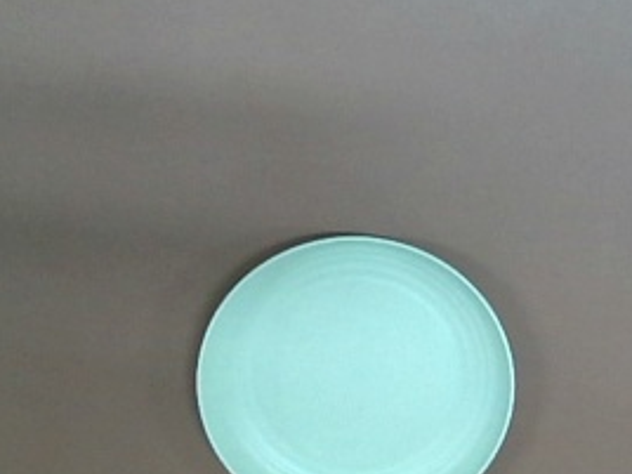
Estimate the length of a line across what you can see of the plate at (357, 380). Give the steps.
Physical span ~ 22.2 cm
Edges: (199, 383), (512, 383)
Span in pixels = 512 - 199 = 313 px
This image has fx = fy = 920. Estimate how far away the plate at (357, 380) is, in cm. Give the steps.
Distance from the camera = focal length * physical span / span in pixels = 920 * 22.2 / 313 = 65.3 cm
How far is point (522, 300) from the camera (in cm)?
65.3
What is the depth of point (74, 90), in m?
0.615
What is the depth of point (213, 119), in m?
0.620
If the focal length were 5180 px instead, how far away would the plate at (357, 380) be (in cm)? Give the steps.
Distance from the camera = focal length * physical span / span in pixels = 5180 * 22.2 / 313 = 367.4 cm
